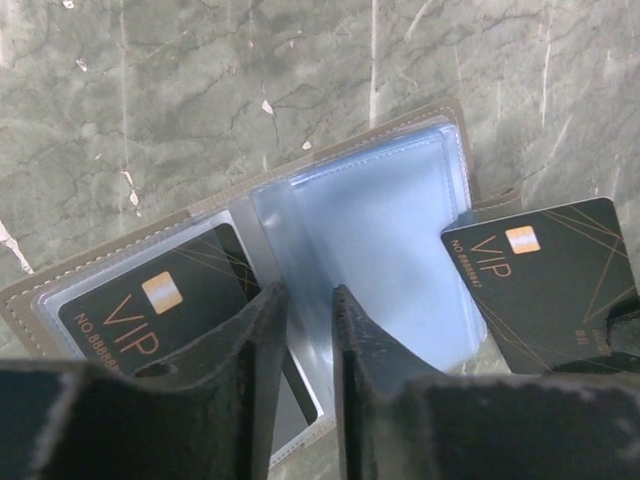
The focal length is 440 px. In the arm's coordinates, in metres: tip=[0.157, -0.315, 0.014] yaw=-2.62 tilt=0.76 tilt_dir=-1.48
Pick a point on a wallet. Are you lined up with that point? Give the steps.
Wallet: pixel (333, 222)
Spot straight below the gripper: (306, 292)
Gap right in the picture ≈ 0.008 m
Gap up in the picture ≈ 0.024 m
Picture right, in the arm's axes = (cos(yaw), sin(yaw)) = (cos(-2.62), sin(-2.62)) = (-0.867, -0.498)
Picture up, in the arm's axes = (-sin(yaw), cos(yaw)) = (0.498, -0.867)
Move = gap right · picture right + gap up · picture up = 0.008 · (-0.867, -0.498) + 0.024 · (0.498, -0.867) = (0.005, -0.025) m
Goal = tip + move = (0.157, -0.315) + (0.005, -0.025) = (0.162, -0.340) m
Distance to move = √(0.005² + (-0.025)²) = 0.025 m
Lined up (within 0.02 m)? 0.025 ≥ 0.02, so no
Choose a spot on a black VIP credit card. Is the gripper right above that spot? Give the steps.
Black VIP credit card: pixel (140, 316)
Spot straight below the gripper: (306, 292)
Gap right in the picture ≈ -0.053 m
Gap up in the picture ≈ 0.000 m
Picture right, in the arm's axes = (cos(yaw), sin(yaw)) = (cos(-2.62), sin(-2.62)) = (-0.867, -0.498)
Picture up, in the arm's axes = (-sin(yaw), cos(yaw)) = (0.498, -0.867)
Move = gap right · picture right + gap up · picture up = -0.053 · (-0.867, -0.498) + 0.000 · (0.498, -0.867) = (0.046, 0.026) m
Goal = tip + move = (0.157, -0.315) + (0.046, 0.026) = (0.203, -0.289) m
Distance to move = √(0.046² + 0.026²) = 0.053 m
Lined up (within 0.02 m)? 0.053 ≥ 0.02, so no
